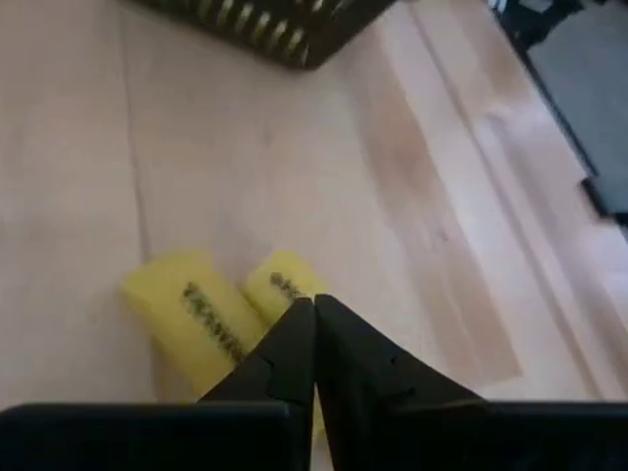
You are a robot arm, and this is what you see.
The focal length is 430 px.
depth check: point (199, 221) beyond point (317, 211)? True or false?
false
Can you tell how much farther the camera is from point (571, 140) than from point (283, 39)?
4.9 inches
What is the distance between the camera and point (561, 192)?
9.8 inches
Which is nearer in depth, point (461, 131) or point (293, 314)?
point (293, 314)
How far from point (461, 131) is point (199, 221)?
6.2 inches
